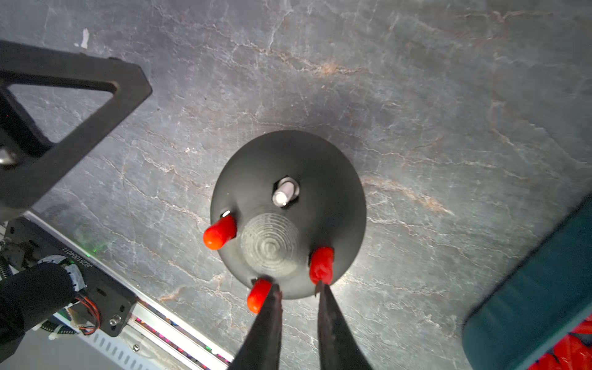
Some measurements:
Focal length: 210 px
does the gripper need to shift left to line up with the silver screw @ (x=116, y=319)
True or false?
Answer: true
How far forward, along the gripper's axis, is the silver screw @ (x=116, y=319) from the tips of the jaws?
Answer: 0.107 m
